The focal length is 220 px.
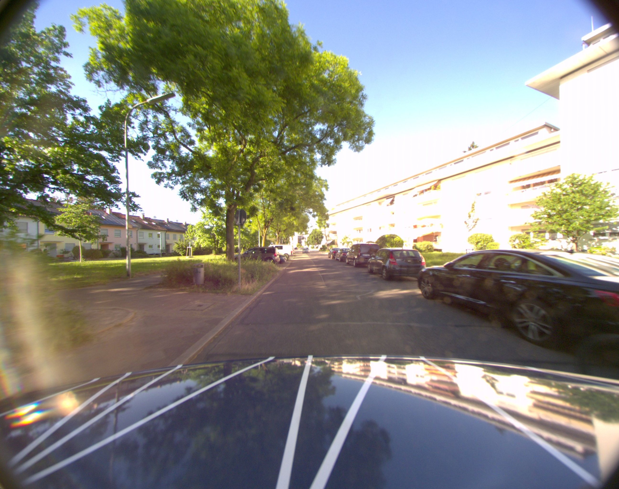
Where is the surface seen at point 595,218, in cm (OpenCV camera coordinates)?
(2222, -219, 1696)

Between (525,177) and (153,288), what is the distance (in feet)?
114

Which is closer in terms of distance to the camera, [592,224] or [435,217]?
[592,224]

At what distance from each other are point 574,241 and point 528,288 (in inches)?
978

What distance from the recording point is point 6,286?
3.03 metres

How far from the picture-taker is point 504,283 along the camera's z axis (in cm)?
391

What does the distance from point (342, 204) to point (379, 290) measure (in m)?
59.5

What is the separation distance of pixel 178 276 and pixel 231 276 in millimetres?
2240

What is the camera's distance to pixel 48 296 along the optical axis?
3.63 meters

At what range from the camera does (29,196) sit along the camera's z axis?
39.4ft

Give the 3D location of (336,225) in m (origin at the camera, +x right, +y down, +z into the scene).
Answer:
(8.25, -6.60, 68.74)

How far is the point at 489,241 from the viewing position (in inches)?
1050

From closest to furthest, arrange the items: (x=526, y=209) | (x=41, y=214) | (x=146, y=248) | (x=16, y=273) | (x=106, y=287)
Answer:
(x=16, y=273)
(x=106, y=287)
(x=41, y=214)
(x=526, y=209)
(x=146, y=248)

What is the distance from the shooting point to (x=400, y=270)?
9.11 m

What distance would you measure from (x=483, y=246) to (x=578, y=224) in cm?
920

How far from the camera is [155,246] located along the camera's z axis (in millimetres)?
50473

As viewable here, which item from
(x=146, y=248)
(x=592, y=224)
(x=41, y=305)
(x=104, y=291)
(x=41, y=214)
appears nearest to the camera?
(x=41, y=305)

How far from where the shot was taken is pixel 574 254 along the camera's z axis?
18914 mm

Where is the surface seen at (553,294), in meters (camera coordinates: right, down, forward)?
(3.44, 0.67, 3.08)

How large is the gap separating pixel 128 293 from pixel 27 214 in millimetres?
11797

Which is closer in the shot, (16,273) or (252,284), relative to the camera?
(16,273)

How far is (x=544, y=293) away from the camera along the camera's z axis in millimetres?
3189

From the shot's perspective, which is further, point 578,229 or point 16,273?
point 578,229
